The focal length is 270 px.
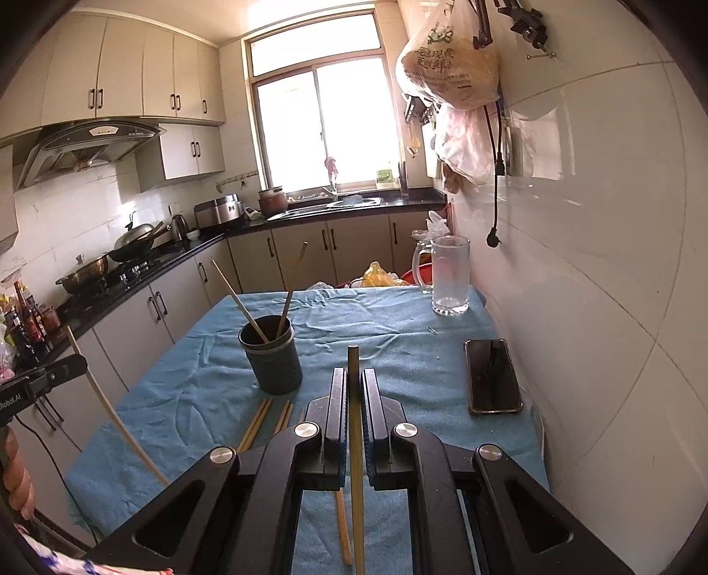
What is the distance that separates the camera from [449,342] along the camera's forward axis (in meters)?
0.46

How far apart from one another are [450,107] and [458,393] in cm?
70.1

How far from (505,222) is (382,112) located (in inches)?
66.26

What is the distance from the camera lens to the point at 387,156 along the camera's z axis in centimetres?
186.6

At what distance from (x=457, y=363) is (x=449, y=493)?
1.292 feet

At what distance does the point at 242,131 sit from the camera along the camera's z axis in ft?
5.88

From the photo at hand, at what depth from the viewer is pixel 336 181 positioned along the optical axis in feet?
6.64

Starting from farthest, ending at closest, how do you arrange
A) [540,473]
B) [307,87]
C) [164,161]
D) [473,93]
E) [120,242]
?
[307,87]
[164,161]
[120,242]
[473,93]
[540,473]

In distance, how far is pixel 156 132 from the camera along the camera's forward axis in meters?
1.01

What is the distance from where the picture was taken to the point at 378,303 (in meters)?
0.62

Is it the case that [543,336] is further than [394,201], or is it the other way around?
[394,201]

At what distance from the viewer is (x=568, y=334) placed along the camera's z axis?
0.34m

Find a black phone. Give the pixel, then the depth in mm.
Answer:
(492,376), 355 mm

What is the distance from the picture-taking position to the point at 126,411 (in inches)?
14.01

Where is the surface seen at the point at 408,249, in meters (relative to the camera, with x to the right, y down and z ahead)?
(0.345, -0.333, 1.552)

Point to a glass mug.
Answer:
(449, 277)

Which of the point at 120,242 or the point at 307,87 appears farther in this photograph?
the point at 307,87

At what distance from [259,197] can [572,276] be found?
2.23 m

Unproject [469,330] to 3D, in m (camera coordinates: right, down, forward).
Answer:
(0.226, 0.047, 0.478)
